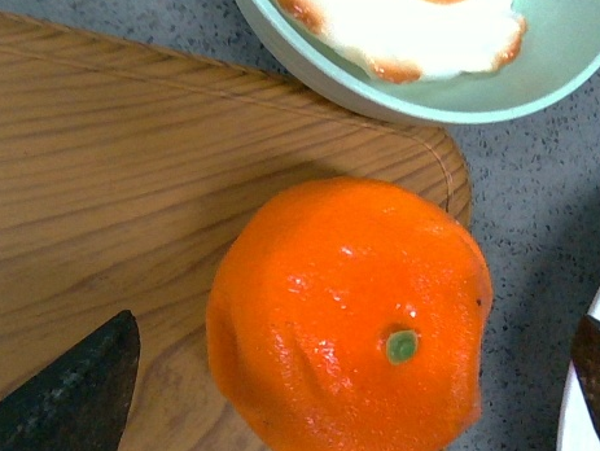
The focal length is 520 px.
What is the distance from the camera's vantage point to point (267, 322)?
0.347 ft

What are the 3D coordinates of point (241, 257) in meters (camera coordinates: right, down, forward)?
(-0.013, 0.007, 0.120)

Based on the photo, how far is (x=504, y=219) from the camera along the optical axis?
0.666ft

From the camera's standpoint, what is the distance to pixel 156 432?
14.4 centimetres

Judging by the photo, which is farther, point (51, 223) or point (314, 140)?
point (314, 140)

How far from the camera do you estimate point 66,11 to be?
0.161 m

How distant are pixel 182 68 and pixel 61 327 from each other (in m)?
0.083

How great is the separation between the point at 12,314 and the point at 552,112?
212 mm

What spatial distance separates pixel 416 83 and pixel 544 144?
0.268 ft

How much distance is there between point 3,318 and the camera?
0.136 metres

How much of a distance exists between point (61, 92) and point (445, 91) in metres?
0.114

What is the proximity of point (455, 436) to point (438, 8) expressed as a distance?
0.134m

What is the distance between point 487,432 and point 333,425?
11.3 centimetres

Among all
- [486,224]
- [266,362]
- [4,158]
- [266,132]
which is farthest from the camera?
[486,224]

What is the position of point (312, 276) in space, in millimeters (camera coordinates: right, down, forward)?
(3, 11, 108)

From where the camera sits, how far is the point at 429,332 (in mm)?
110

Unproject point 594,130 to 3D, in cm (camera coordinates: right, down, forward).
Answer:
(12.7, -4.1, 22.2)

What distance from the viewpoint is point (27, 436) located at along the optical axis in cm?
6.7

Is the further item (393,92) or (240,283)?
(393,92)

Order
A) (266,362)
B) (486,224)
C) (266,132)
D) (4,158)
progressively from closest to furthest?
(266,362)
(4,158)
(266,132)
(486,224)

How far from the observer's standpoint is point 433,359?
110 millimetres

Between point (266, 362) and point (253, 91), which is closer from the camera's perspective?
point (266, 362)

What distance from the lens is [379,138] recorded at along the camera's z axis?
17.5 centimetres
